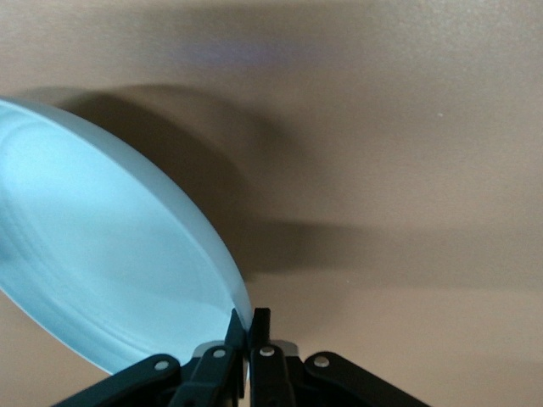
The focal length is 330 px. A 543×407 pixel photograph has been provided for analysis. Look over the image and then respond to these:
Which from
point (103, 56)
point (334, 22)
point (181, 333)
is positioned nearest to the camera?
point (334, 22)

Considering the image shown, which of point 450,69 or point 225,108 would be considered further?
point 225,108

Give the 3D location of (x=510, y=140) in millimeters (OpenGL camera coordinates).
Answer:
(103, 28, -142)

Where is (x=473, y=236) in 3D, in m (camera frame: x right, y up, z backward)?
(0.103, -0.017, -0.168)

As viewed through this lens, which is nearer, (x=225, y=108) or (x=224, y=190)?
(x=225, y=108)

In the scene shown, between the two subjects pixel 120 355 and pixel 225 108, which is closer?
pixel 225 108

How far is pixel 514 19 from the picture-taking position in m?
0.121

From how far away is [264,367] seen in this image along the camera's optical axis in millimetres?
105

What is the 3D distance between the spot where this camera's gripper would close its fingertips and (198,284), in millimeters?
33

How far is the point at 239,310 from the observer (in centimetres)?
13.9

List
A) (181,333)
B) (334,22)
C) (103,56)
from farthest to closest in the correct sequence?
(181,333), (103,56), (334,22)

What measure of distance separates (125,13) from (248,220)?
114 mm

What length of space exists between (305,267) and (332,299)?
2.9 cm

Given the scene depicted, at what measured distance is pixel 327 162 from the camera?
0.161 m

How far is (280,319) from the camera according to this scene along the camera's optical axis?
217 mm

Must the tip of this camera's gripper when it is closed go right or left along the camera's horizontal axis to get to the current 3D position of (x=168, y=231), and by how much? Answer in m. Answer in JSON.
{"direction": "left", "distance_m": 0.038}

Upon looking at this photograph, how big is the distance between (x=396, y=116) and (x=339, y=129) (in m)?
0.025

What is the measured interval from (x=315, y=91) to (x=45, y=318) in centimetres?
20.3

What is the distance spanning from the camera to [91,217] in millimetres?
161

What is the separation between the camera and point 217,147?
0.167m

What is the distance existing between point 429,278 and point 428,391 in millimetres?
104

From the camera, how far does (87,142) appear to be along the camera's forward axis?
0.112m

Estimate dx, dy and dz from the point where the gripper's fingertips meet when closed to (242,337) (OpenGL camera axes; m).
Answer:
(-0.002, 0.005, 0.030)

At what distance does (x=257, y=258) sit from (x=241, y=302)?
0.058 m

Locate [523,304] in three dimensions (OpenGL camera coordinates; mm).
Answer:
(140, -56, -182)

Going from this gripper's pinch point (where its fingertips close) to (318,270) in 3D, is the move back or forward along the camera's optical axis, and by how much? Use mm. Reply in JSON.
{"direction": "forward", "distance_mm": 30}

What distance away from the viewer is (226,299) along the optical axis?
163 mm
